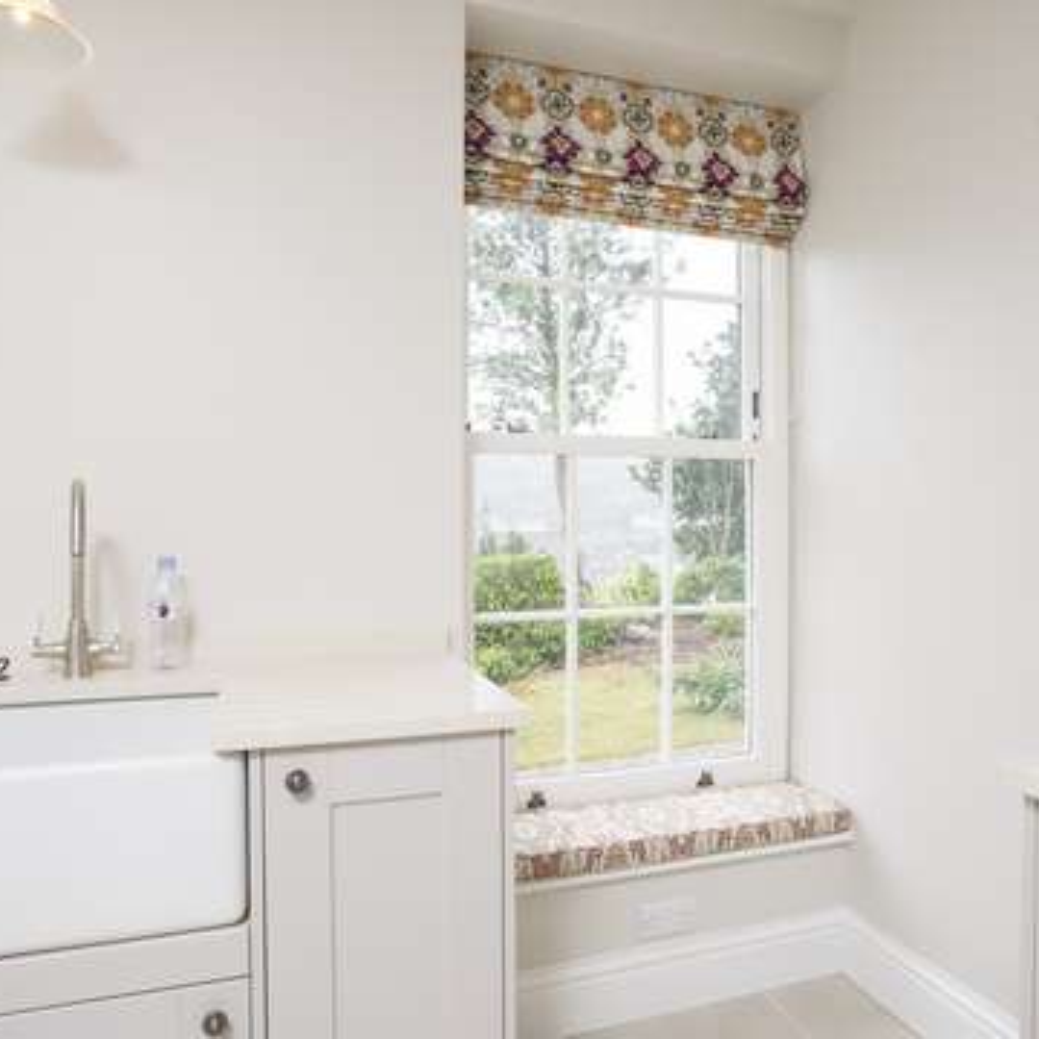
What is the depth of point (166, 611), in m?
1.768
